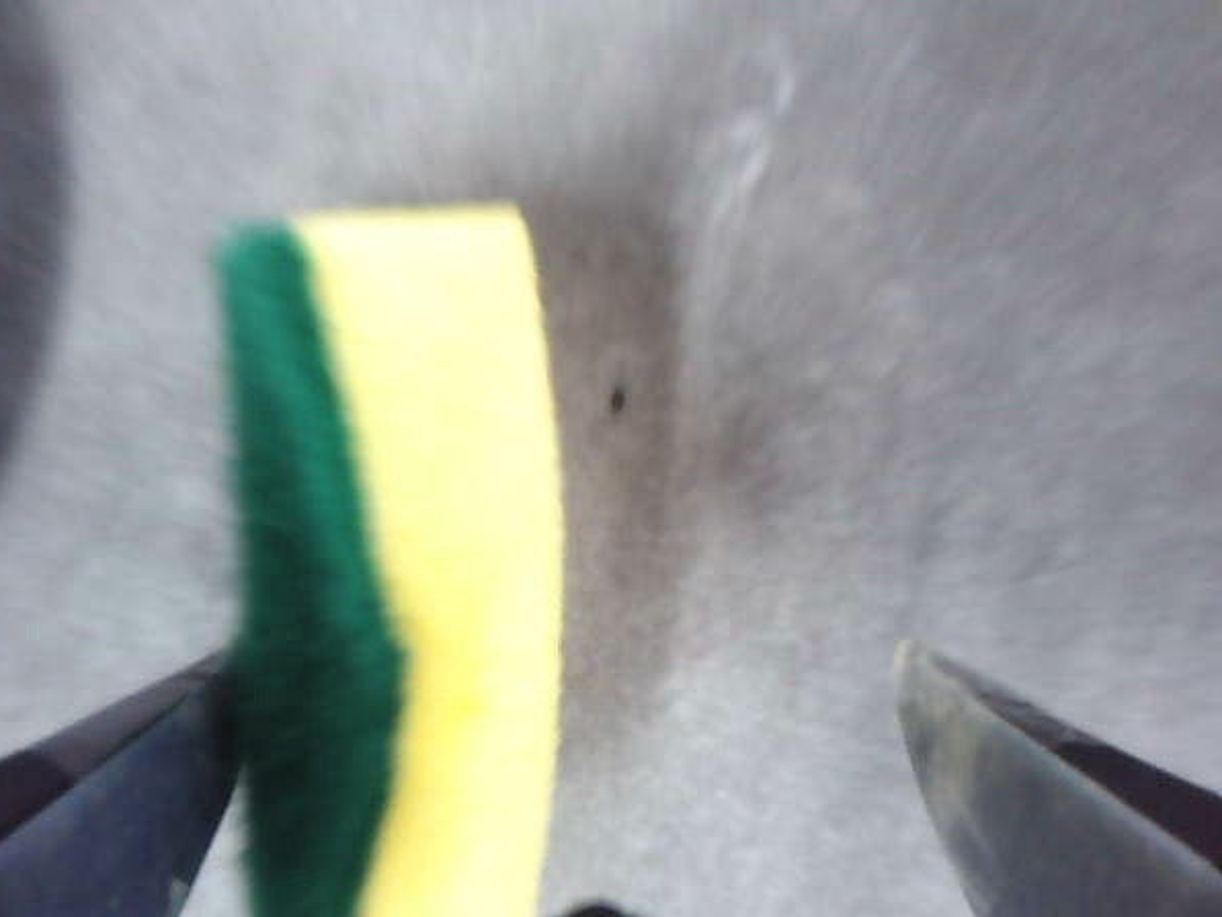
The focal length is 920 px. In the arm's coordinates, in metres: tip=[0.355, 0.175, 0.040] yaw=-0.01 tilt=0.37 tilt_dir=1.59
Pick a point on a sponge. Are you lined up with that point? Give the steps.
Sponge: at (394, 661)
Going straight down, the gripper lands at: (581, 641)
Offset right in the picture: about -0.020 m
Offset up in the picture: about 0.007 m (as if seen from straight overhead; perspective puts the point's pixel below the landing spot)
Picture right, in the arm's axes = (cos(yaw), sin(yaw)) = (cos(-0.01), sin(-0.01)) = (1.000, -0.010)
Picture up, in the arm's axes = (-sin(yaw), cos(yaw)) = (0.010, 1.000)
Move = offset right * picture right + offset up * picture up = -0.020 * (1.000, -0.010) + 0.007 * (0.010, 1.000) = (-0.020, 0.007) m
New position = tip + move = (0.355, 0.175) + (-0.020, 0.007) = (0.335, 0.182) m
Length of the move = sqrt((-0.020)^2 + 0.007^2) = 0.021 m
Lined up (within 0.02 m)? 0.021 >= 0.02, so no
